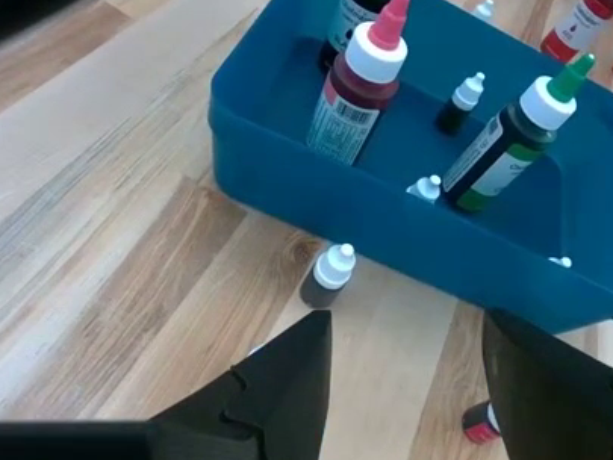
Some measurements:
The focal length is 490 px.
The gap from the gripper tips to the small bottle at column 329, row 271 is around 13 centimetres.
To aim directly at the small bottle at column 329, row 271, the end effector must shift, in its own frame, down.
